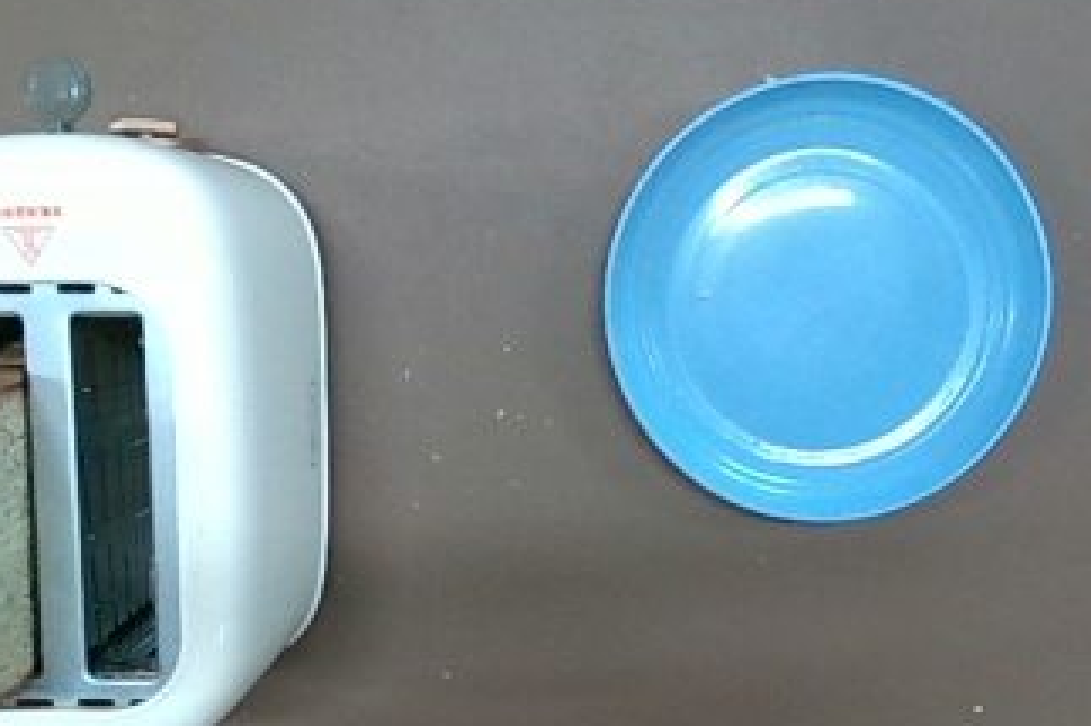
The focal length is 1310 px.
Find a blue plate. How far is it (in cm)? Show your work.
Location: (829, 268)
Edges: (729, 496), (930, 95)
Span in pixels = √((930 - 729)² + (496 - 95)²) = 449 px
True span ≈ 19.7 cm
Depth = focal length × true span / span in pixels = 1310 × 19.7 / 449 = 57.5 cm
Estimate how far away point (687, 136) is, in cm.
56.6
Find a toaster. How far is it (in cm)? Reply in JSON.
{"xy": [143, 265], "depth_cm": 44.1}
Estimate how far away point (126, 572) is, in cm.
50.5
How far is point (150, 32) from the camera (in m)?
0.587
